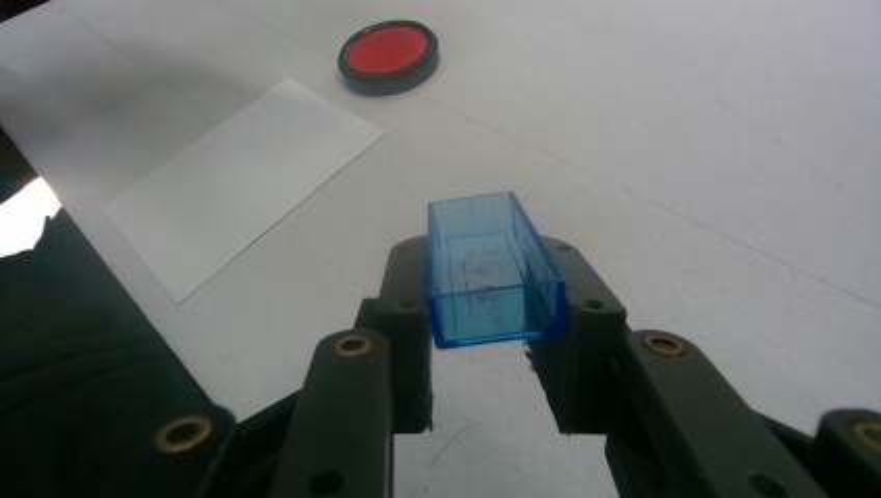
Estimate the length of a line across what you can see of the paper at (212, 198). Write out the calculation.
Actual span ≈ 14.6 cm
Opposite edges: (139, 257), (331, 104)
Span in the image = √((331 − 139)² + (257 − 104)²) = 246 px
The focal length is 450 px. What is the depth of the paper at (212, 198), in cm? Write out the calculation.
Depth = focal length × actual span ÷ span in the image = 450 × 14.6 ÷ 246 = 26.7 cm
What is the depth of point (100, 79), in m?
0.359
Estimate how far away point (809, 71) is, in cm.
25.1
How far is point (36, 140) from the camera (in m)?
0.325
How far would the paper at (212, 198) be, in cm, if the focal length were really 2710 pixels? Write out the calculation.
Depth = focal length × actual span ÷ span in the image = 2710 × 14.6 ÷ 246 = 160.8 cm
